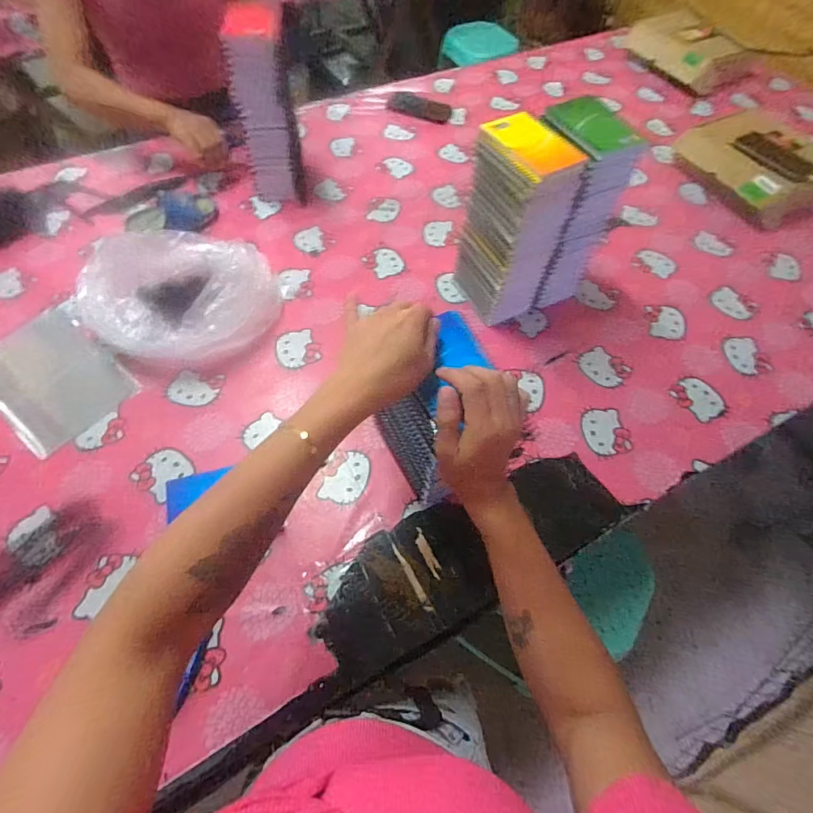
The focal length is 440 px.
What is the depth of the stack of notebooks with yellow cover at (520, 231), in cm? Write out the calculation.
Edge pixels: (542, 122), (477, 316)
True size ≈ 33.3 cm
Size in the image = √((542 − 477)² + (316 − 122)²) = 205 px
Distance = focal length × true size ÷ size in the image = 440 × 33.3 ÷ 205 = 71.5 cm
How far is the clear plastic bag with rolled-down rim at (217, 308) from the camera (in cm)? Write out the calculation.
Edge pixels: (74, 300), (282, 300)
True size ≈ 34.4 cm
Size in the image = 282 − 74 = 208 px
Distance = focal length × true size ÷ size in the image = 440 × 34.4 ÷ 208 = 72.8 cm
